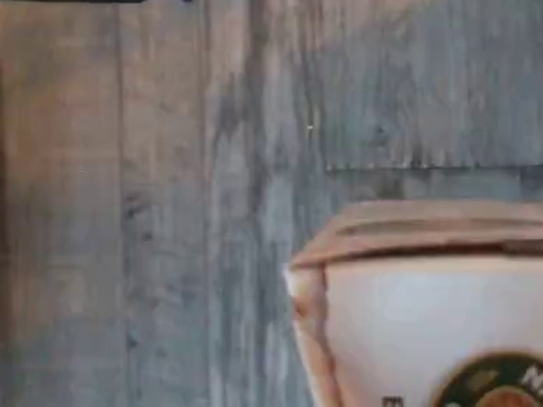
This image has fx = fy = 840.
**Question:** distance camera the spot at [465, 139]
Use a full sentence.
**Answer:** The spot at [465, 139] sits 0.467 meters from the camera.

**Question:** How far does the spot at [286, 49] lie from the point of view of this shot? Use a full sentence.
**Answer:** Judging by eye, the spot at [286, 49] is 0.474 meters from the camera.

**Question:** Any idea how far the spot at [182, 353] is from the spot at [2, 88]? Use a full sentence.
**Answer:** The actual distance between the spot at [182, 353] and the spot at [2, 88] is close to 0.183 meters.

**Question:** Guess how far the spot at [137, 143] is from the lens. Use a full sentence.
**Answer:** The distance between the camera and the spot at [137, 143] comes out to 0.486 meters.

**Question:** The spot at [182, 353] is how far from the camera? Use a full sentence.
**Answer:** From where the picture was taken, the spot at [182, 353] is about 0.492 meters away.

